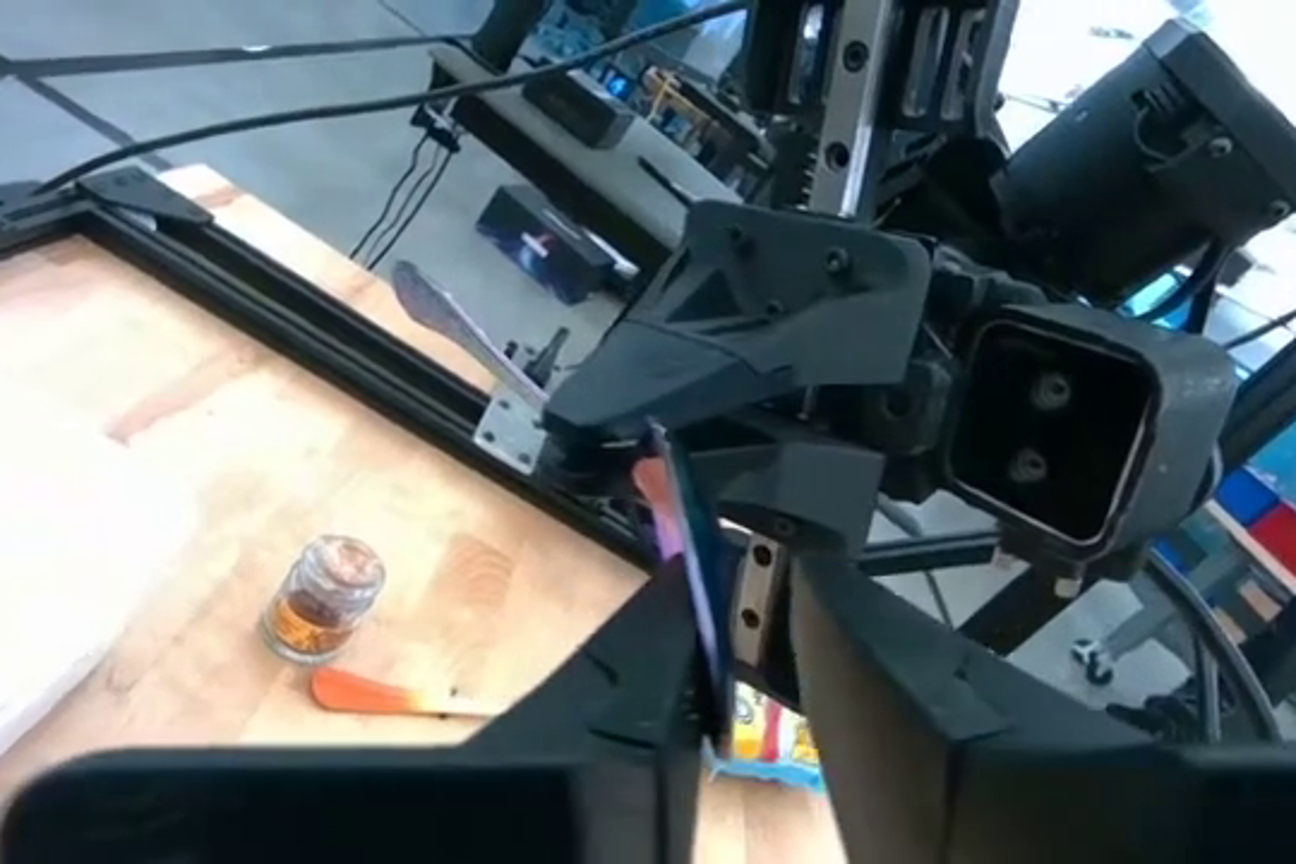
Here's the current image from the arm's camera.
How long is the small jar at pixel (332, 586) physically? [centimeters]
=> around 6.5 centimeters
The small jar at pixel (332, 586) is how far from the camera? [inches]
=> around 14.0 inches
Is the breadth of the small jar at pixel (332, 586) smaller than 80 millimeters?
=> yes
